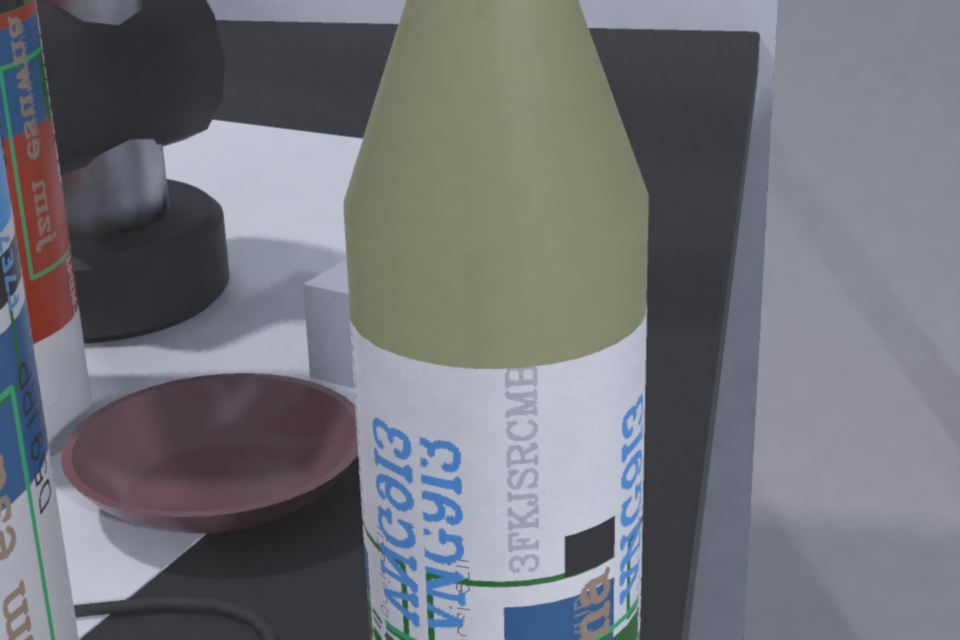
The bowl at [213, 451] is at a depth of 1.6 feet.
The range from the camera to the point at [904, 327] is 7.6 feet.
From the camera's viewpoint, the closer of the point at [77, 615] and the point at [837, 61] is the point at [77, 615].
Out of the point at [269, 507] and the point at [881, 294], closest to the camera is the point at [269, 507].
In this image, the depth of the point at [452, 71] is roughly 0.9 feet.
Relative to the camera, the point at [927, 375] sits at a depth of 7.1 feet.
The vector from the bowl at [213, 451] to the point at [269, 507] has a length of 0.2 feet.
